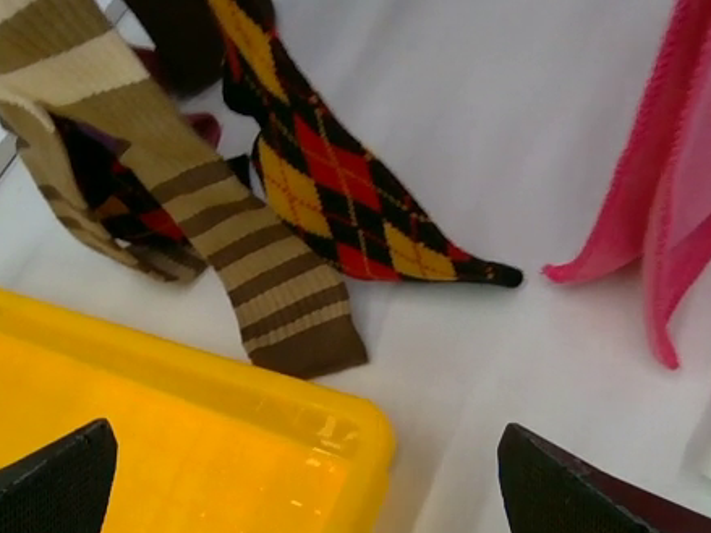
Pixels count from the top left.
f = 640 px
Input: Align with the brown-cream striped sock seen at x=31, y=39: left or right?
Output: left
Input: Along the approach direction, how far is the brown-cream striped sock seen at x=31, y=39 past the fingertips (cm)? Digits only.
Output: 17.8
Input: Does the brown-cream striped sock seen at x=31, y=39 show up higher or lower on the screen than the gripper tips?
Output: higher
